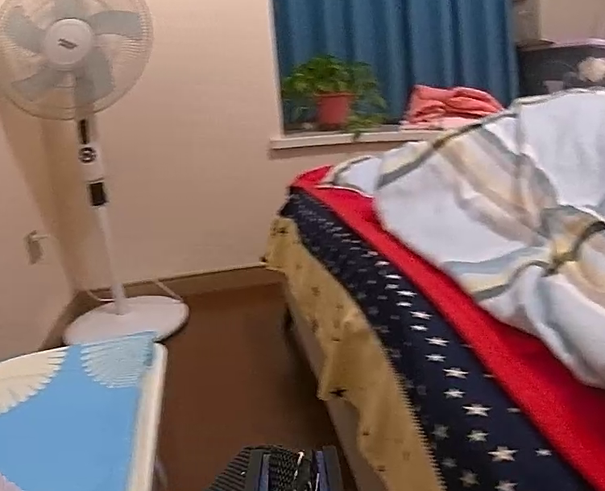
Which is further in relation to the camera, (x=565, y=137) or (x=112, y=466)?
(x=565, y=137)

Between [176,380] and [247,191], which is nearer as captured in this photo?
[176,380]

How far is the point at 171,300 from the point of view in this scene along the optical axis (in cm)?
153.3

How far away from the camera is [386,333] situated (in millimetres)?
441

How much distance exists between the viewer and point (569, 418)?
23.1 centimetres

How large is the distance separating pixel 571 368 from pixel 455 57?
2.259 metres

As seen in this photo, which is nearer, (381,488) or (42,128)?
(381,488)

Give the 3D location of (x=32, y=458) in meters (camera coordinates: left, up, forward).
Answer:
(0.269, -0.199, 0.404)

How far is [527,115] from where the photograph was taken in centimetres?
59.9

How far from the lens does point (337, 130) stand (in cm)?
184.0

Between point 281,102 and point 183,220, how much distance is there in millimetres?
541

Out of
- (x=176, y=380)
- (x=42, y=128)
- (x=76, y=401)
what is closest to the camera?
(x=76, y=401)

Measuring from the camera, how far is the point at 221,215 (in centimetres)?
162.2

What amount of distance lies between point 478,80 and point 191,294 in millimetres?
1696

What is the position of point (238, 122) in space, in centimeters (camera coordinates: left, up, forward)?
(20.2, 39.9, 155.5)

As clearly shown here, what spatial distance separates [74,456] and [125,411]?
77 millimetres

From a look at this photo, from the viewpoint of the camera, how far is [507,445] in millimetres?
241

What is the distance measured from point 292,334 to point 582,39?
1.925 m

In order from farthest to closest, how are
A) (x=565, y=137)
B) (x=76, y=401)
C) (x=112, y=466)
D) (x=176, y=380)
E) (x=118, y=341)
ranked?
1. (x=176, y=380)
2. (x=118, y=341)
3. (x=565, y=137)
4. (x=76, y=401)
5. (x=112, y=466)

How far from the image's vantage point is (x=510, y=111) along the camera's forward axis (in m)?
0.640

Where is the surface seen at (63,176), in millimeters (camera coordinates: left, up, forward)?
(771, 255, 1486)

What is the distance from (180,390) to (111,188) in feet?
2.424

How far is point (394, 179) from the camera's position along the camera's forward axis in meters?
0.632
